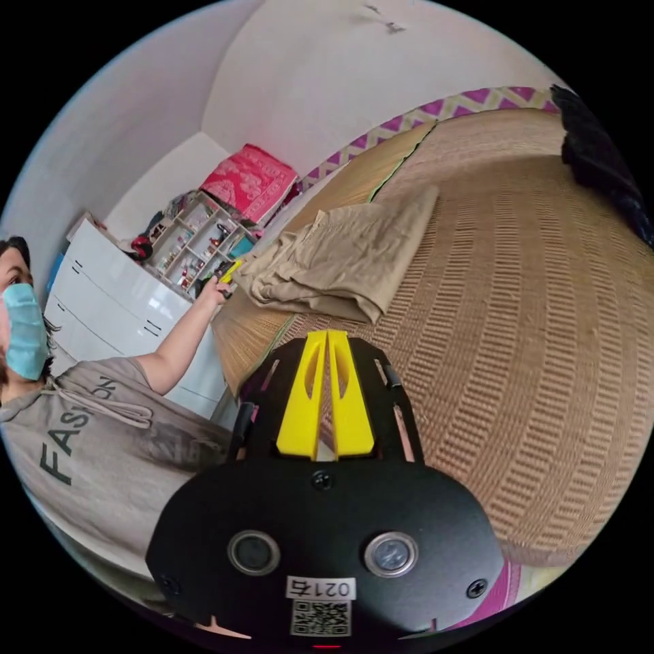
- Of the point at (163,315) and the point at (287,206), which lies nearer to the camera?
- Closer: the point at (163,315)
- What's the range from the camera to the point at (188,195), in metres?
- 1.62 m from the camera.
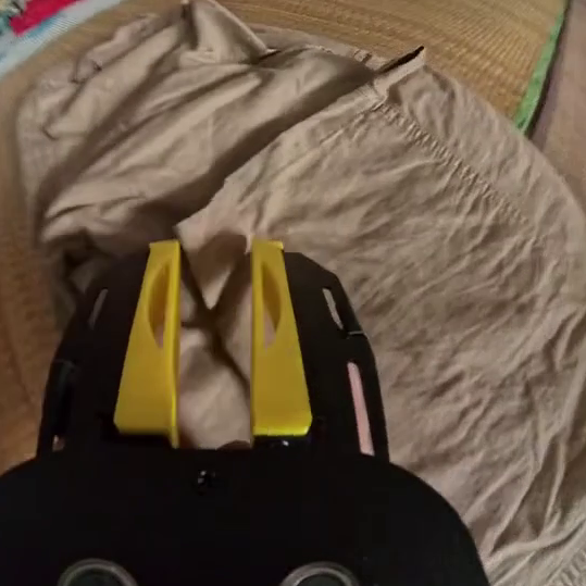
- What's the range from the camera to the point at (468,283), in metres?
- 0.18 m from the camera.
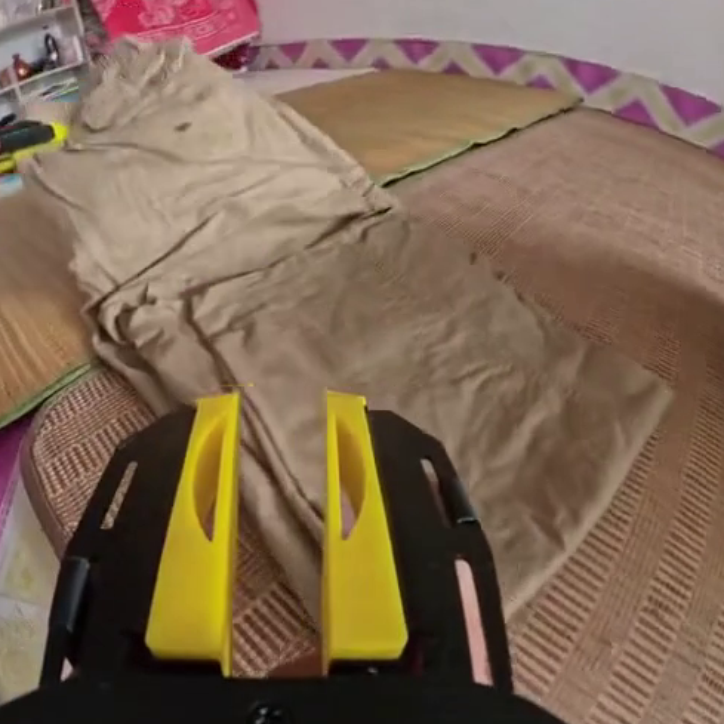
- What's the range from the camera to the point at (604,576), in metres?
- 0.23 m from the camera.
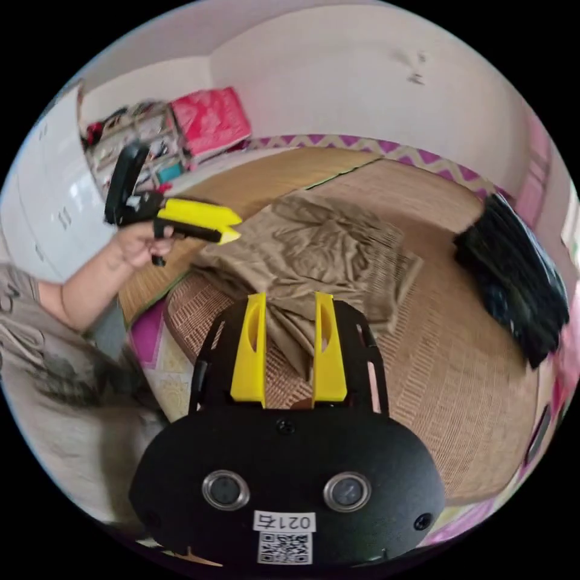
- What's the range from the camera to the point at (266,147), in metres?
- 1.67 m from the camera.
